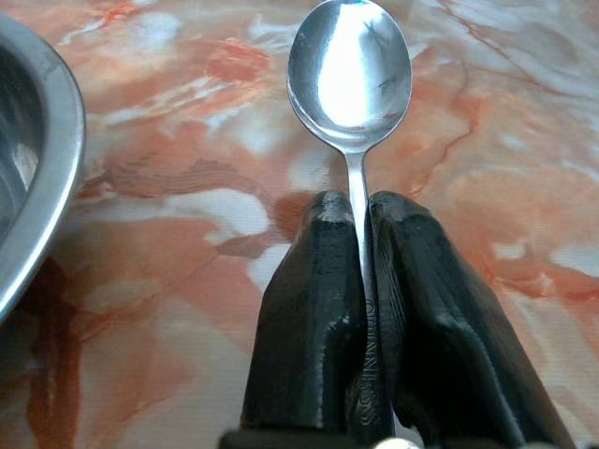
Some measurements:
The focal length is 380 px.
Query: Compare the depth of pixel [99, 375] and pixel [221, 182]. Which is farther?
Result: pixel [221, 182]
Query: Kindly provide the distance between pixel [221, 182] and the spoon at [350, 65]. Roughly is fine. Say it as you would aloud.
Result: six centimetres
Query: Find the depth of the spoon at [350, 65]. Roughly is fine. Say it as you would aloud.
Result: thirteen centimetres
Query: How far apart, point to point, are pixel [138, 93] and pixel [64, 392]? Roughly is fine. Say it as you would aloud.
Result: twelve centimetres
